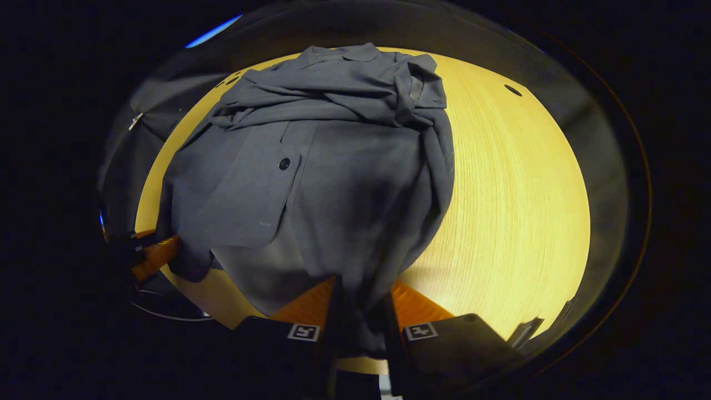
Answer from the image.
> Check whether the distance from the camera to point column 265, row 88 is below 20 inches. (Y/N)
Y
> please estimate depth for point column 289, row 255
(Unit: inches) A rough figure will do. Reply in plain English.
The z-distance from the camera to point column 289, row 255 is 6 inches.
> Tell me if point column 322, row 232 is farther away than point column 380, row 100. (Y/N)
N
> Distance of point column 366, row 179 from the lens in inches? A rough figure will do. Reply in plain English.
Along the camera's viewing axis, point column 366, row 179 is 6 inches out.
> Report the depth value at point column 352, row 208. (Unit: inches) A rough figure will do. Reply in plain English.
The camera's distance to point column 352, row 208 comes out to 6 inches.
